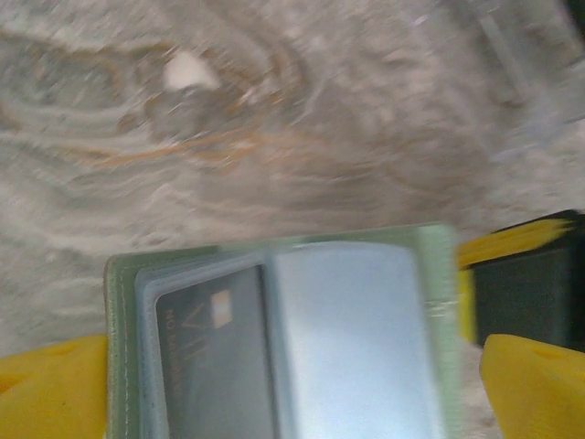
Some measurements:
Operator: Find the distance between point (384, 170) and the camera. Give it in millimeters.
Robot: 191 mm
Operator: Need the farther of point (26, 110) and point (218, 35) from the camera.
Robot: Point (218, 35)
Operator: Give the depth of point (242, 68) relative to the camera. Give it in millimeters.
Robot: 161 mm
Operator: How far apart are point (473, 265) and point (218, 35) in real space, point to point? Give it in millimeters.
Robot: 148 mm
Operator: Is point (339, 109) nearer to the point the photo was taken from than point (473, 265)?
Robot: Nope
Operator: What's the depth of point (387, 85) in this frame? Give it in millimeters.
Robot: 197 mm
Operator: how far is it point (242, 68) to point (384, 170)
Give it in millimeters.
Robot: 88 mm
